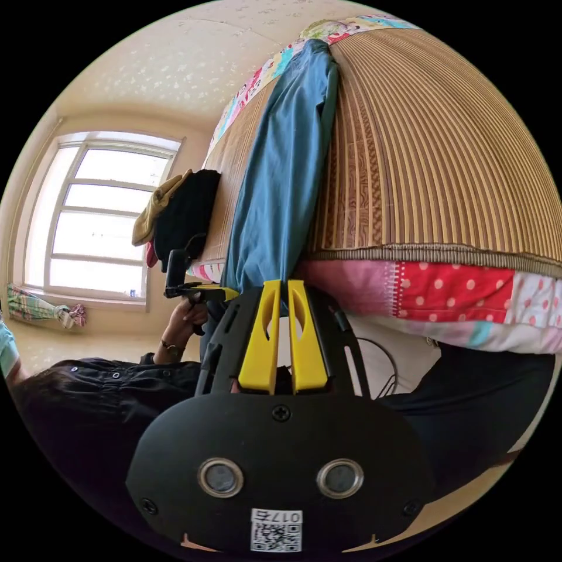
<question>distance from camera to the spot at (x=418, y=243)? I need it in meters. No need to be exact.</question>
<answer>0.12 m</answer>
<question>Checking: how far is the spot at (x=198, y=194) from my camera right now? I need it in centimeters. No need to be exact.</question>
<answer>58 cm</answer>
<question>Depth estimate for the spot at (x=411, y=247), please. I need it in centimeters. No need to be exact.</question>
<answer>12 cm</answer>
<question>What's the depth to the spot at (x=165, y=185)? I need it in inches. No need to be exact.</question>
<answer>19 in</answer>
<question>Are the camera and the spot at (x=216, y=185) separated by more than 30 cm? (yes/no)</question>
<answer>yes</answer>
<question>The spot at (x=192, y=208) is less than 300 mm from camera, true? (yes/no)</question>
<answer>no</answer>
